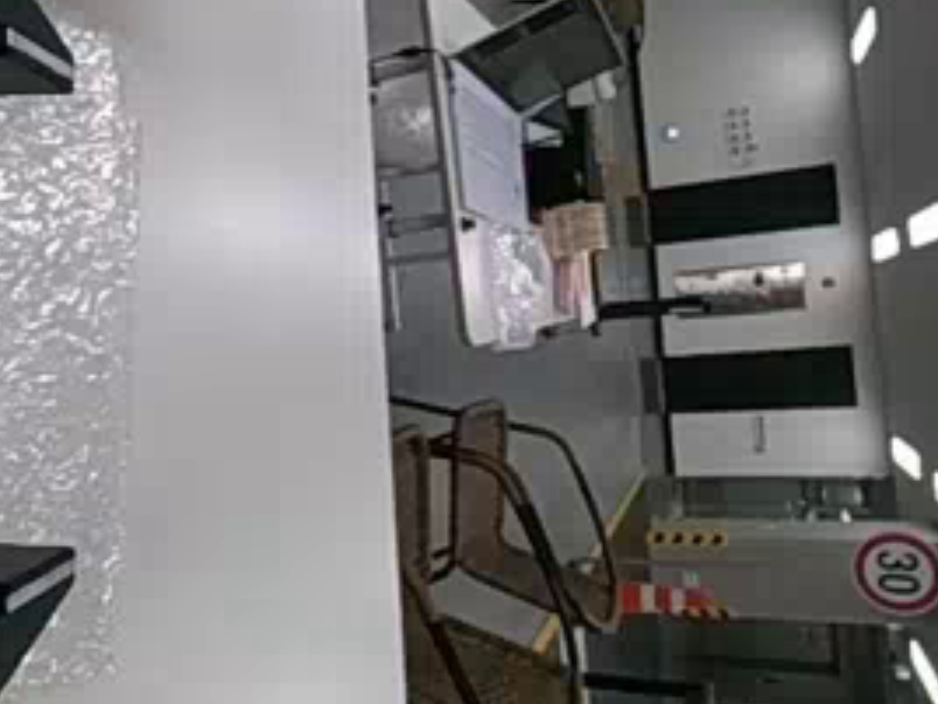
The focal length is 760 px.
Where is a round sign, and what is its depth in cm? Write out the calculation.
Position in the image: (904, 576)
Edges: (901, 534), (901, 614)
Size in pixels = 614 - 534 = 80 px
Physical size: about 43.0 cm
Depth = focal length * physical size / size in pixels = 760 * 43.0 / 80 = 408.5 cm
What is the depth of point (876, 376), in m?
7.035
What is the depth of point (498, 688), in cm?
142.7
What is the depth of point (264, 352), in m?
0.495
